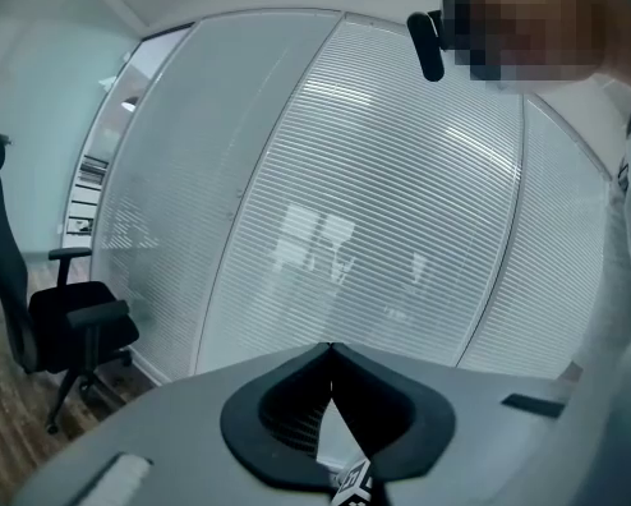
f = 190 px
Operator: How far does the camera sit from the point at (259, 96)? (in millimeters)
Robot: Approximately 727 mm.
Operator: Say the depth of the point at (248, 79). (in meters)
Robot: Depth: 0.732 m.
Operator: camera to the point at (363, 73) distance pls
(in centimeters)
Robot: 66.6 cm.
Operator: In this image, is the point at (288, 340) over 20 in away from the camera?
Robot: yes
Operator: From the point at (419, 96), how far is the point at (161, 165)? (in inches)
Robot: roughly 50.8 in
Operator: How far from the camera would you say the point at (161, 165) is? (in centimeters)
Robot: Somewhere near 80.3 cm.
